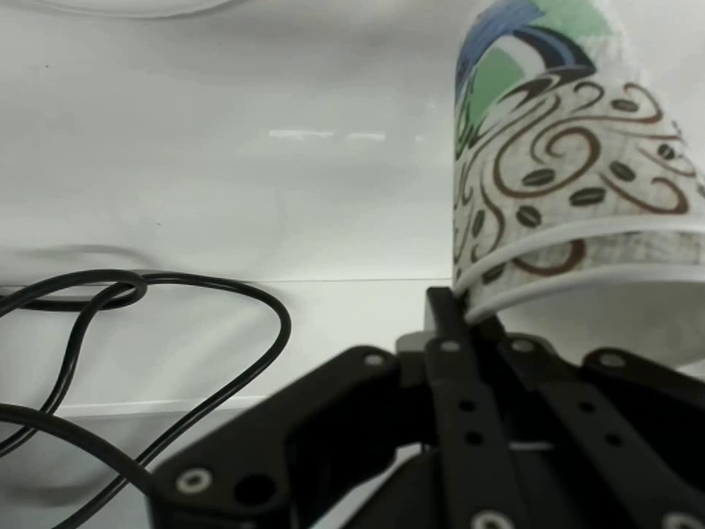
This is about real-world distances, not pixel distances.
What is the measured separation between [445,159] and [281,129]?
0.110m

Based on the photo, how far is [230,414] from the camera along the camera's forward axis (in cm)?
41.6

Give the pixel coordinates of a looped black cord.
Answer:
[281,317]

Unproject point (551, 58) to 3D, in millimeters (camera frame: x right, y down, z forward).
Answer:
(61, -63, 164)

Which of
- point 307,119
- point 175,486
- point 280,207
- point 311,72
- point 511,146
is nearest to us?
point 175,486

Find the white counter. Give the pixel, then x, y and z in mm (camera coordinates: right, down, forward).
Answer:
(175, 162), at (-109, -63, 333)

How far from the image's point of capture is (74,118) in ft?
0.973

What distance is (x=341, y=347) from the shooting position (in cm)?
44.7

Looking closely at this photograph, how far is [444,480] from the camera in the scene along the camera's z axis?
77 millimetres

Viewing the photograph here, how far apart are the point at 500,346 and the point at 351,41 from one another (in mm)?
199

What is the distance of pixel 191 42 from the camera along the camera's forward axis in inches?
10.38

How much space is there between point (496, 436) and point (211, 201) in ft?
1.028

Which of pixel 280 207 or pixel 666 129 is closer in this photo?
pixel 666 129

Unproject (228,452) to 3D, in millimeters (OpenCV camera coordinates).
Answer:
(-21, 32, 91)

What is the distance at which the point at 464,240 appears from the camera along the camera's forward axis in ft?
0.506

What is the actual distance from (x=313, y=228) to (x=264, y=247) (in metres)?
0.045

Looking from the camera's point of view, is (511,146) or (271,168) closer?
(511,146)

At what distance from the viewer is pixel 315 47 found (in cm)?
27.3

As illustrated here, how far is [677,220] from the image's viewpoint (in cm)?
12.1
